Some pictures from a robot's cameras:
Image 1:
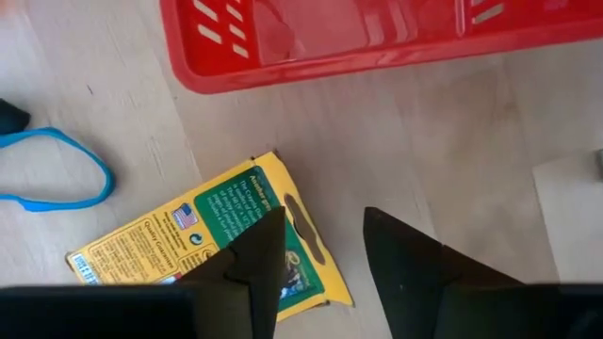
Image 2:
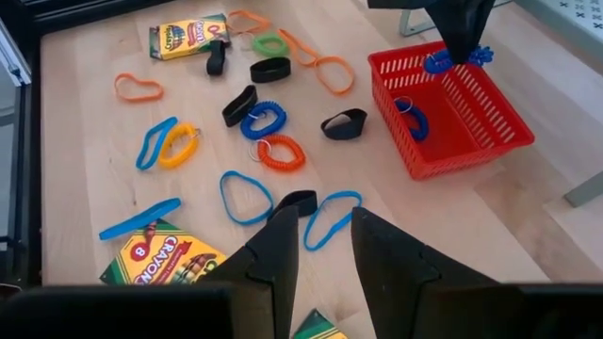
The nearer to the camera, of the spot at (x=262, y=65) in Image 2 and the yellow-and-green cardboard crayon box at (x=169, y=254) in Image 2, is the yellow-and-green cardboard crayon box at (x=169, y=254) in Image 2.
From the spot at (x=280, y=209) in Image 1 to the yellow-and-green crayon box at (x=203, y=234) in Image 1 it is 0.051 m.
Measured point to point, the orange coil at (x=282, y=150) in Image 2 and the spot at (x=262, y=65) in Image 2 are 0.125 m apart.
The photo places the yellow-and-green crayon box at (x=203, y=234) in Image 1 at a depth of 0.133 m.
